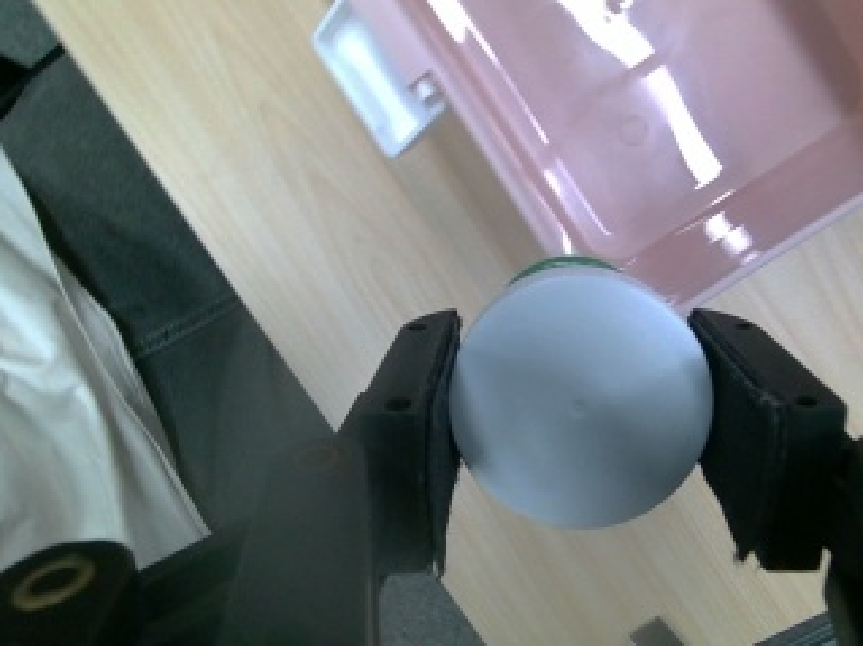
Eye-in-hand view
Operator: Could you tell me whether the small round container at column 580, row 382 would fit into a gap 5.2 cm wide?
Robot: Yes
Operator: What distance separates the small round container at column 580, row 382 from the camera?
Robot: About 3.4 in
